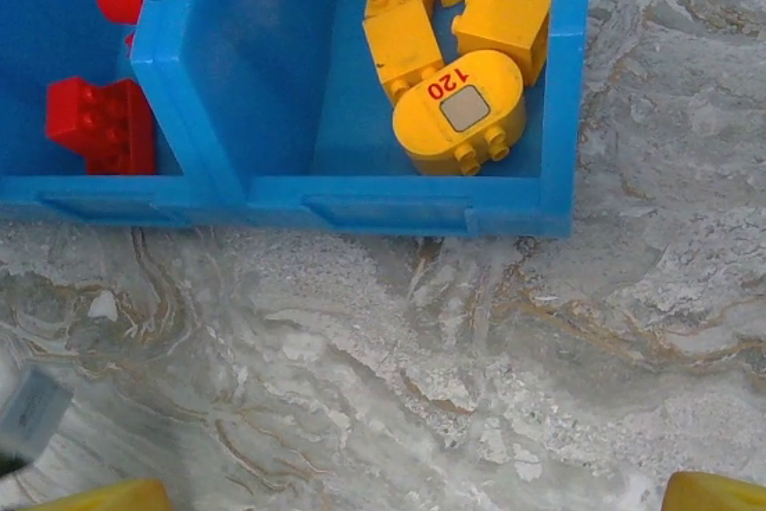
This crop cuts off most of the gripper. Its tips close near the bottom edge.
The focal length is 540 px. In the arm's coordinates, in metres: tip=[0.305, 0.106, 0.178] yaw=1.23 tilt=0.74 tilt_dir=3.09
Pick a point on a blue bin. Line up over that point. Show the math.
Blue bin: pixel (250, 61)
Going straight down, the gripper lands at: (507, 465)
Offset right in the image: about -0.092 m
Offset up in the image: about 0.172 m
Image right, in the arm's axes = (cos(yaw), sin(yaw)) = (cos(1.23), sin(1.23)) = (0.334, 0.942)
Image up, in the arm's axes = (-sin(yaw), cos(yaw)) = (-0.942, 0.334)
Move = offset right * image right + offset up * image up = -0.092 * (0.334, 0.942) + 0.172 * (-0.942, 0.334) = (-0.193, -0.029) m
New position = tip + move = (0.305, 0.106) + (-0.193, -0.029) = (0.112, 0.077) m
Length of the move = sqrt((-0.193)^2 + (-0.029)^2) = 0.195 m
Already lined up (within 0.02 m)? 0.195 >= 0.02, so no
